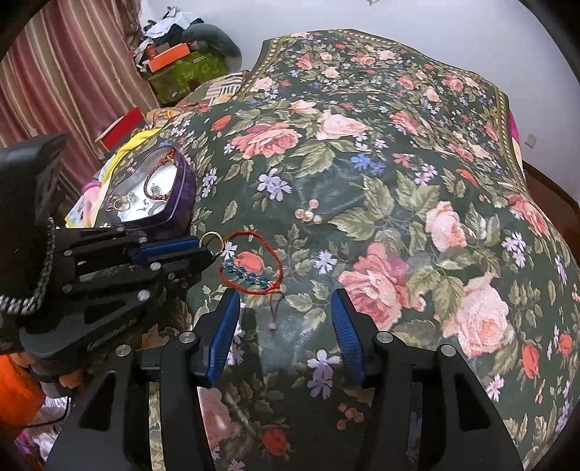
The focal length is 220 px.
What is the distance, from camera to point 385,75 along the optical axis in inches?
14.96

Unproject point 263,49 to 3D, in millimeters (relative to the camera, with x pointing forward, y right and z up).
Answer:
(469, -54, 548)

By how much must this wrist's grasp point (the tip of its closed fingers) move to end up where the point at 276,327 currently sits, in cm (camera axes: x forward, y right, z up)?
(0.6, -0.5, -1.9)

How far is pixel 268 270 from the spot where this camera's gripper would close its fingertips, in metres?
0.03

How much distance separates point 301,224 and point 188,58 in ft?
5.24

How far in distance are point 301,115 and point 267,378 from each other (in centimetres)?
23.4

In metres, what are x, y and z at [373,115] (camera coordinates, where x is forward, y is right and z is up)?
(0.223, 0.110, 0.150)

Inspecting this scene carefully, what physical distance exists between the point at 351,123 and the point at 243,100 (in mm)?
342

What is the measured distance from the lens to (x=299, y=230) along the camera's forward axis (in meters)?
0.15

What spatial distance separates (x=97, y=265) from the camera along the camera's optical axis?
11.9 cm

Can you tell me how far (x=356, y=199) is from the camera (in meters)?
0.15

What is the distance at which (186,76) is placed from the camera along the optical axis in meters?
1.09

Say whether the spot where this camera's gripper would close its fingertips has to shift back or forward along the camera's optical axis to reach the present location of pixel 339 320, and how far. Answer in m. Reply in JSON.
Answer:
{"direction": "back", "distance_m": 0.028}

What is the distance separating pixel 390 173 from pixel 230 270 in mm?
138

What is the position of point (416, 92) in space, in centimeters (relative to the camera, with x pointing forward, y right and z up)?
(36.1, 30.6, 33.7)

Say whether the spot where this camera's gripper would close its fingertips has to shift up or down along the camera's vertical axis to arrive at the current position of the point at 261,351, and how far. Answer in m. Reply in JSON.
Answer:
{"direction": "down", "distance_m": 0.033}

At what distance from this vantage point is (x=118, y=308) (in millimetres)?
85

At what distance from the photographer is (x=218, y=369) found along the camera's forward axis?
0.07m

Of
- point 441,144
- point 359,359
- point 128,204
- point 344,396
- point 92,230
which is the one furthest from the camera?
point 441,144

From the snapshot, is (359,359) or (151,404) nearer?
(359,359)

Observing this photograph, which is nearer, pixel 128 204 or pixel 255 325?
pixel 255 325

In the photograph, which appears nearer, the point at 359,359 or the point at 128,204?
the point at 359,359

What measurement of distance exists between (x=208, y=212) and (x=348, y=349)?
15.4cm

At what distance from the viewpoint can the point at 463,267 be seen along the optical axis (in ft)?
0.35

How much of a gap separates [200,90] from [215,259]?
112.4cm

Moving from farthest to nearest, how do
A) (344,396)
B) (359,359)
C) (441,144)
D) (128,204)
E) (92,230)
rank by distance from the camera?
(441,144)
(128,204)
(92,230)
(344,396)
(359,359)

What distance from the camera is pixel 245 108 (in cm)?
24.7
